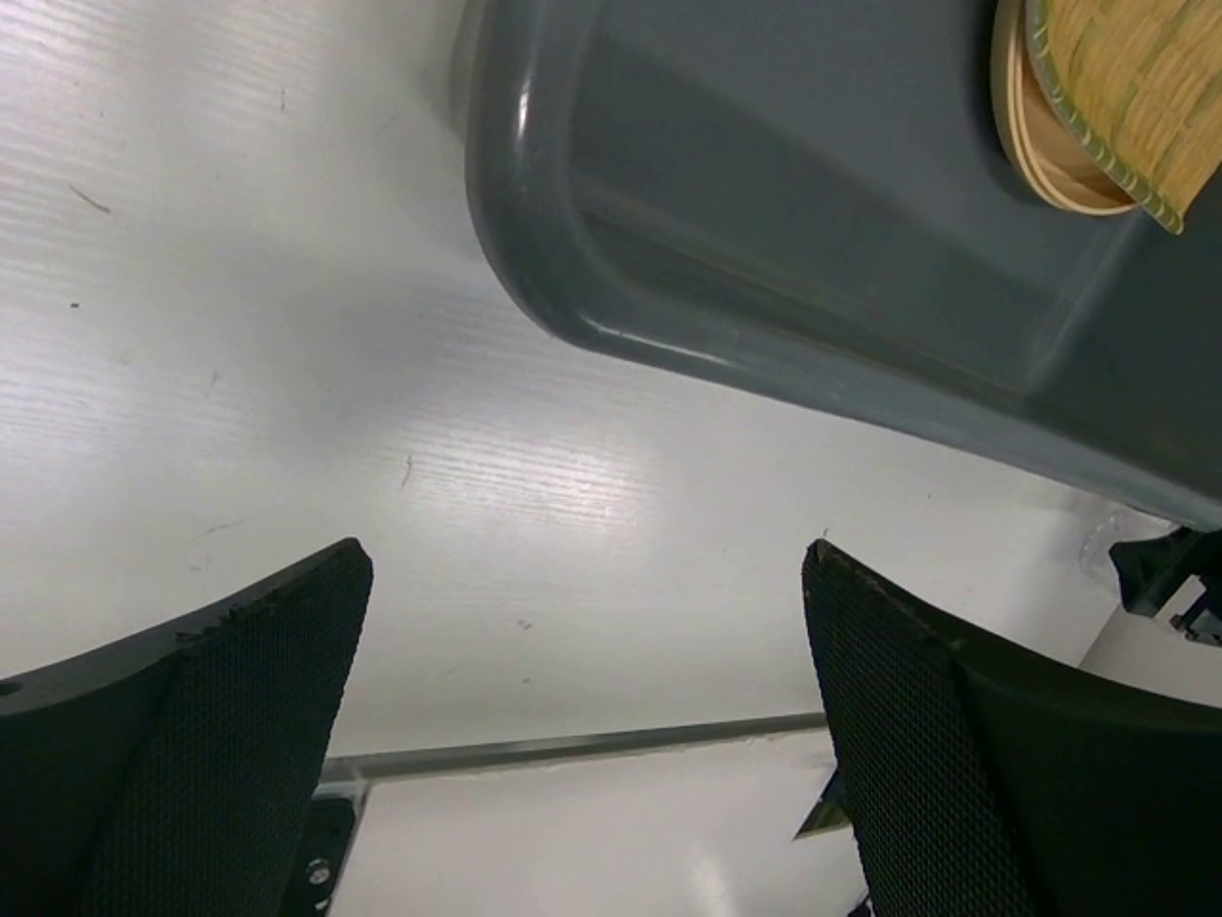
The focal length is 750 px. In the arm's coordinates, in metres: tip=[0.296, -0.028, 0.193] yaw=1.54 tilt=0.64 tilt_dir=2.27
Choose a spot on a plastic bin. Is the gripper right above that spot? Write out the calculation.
Plastic bin: pixel (760, 195)
Spot straight below the gripper: (373, 321)
Error right in the picture ≈ 0.179 m
Error up in the picture ≈ 0.037 m
Picture right, in the arm's axes = (cos(yaw), sin(yaw)) = (cos(1.54), sin(1.54)) = (0.031, 1.000)
Picture up, in the arm's axes = (-sin(yaw), cos(yaw)) = (-1.000, 0.031)
Move = error right × picture right + error up × picture up = 0.179 × (0.031, 1.000) + 0.037 × (-1.000, 0.031) = (-0.031, 0.180) m
Target = tip + move = (0.296, -0.028) + (-0.031, 0.180) = (0.265, 0.152) m
Distance to move = √((-0.031)² + 0.180²) = 0.183 m
Lined up (within 0.02 m)? 0.183 ≥ 0.02, so no
